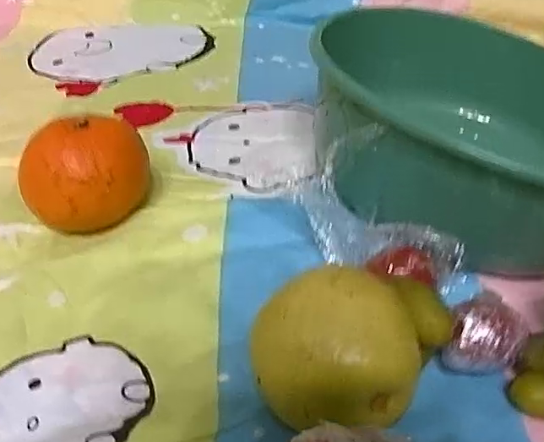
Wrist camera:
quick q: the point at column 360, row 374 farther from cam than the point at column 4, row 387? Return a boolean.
false

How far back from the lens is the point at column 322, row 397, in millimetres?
141 millimetres

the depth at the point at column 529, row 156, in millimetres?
333 millimetres

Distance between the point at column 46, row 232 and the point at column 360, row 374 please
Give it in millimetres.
171 millimetres

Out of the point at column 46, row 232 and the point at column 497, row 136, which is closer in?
the point at column 46, row 232

